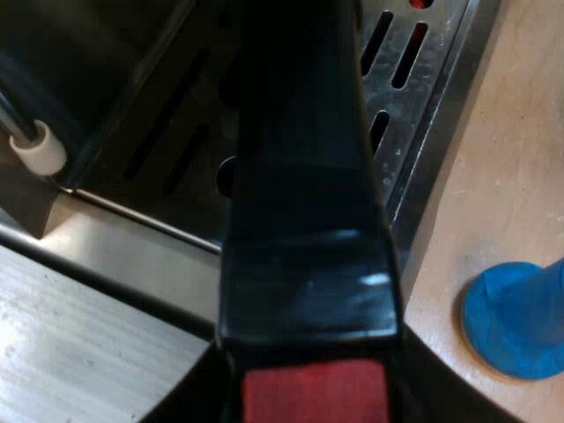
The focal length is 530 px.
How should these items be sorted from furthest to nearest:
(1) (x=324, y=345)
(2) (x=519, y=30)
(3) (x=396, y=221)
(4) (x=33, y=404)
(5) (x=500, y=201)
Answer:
(2) (x=519, y=30)
(5) (x=500, y=201)
(3) (x=396, y=221)
(4) (x=33, y=404)
(1) (x=324, y=345)

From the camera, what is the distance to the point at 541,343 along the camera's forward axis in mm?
215

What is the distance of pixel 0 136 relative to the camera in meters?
0.162

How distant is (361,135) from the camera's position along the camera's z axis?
3.72 inches

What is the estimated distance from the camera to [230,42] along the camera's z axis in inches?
9.13

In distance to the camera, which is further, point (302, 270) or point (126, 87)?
point (126, 87)

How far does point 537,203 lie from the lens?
265 millimetres

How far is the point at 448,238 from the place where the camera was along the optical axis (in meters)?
0.257

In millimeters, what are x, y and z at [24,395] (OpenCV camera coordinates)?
(-88, 56, 178)

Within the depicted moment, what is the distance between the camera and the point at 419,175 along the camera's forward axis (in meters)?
0.210

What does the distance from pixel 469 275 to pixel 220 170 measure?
127 millimetres

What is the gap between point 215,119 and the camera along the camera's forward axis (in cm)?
21.6

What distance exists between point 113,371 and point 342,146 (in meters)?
0.128

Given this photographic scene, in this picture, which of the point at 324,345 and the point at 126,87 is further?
the point at 126,87

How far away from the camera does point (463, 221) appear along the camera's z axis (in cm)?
26.1

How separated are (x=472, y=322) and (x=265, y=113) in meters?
0.170

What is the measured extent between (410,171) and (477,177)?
0.252 feet

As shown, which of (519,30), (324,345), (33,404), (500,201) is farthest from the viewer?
(519,30)

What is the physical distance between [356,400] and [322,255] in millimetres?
22

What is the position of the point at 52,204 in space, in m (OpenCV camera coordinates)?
(-0.088, -0.008, 0.201)

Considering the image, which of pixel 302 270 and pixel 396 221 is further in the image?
pixel 396 221

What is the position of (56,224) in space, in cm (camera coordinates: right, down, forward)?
(-8.6, 0.0, 20.0)
